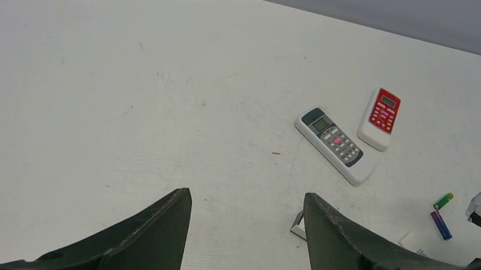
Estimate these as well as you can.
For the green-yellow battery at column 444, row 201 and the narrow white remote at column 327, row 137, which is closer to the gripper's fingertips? narrow white remote
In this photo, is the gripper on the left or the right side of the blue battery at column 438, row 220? left
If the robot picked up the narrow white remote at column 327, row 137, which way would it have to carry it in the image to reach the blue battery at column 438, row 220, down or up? down
